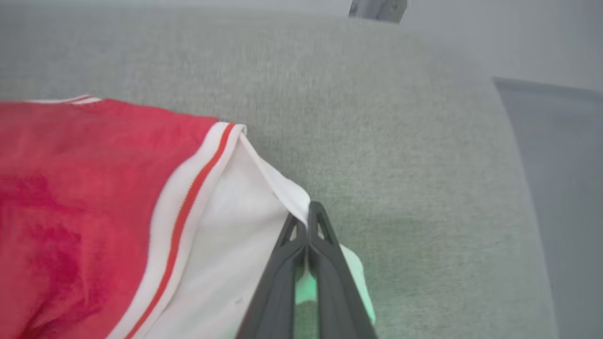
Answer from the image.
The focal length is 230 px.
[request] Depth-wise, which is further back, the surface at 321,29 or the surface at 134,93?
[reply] The surface at 321,29
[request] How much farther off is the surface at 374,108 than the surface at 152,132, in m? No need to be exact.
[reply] 0.05 meters
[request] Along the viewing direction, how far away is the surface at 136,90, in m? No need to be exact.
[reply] 0.17 meters
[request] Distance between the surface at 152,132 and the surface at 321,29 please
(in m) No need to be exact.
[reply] 0.16 meters
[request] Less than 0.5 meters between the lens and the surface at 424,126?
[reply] Yep
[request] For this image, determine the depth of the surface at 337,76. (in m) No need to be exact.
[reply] 0.19 meters
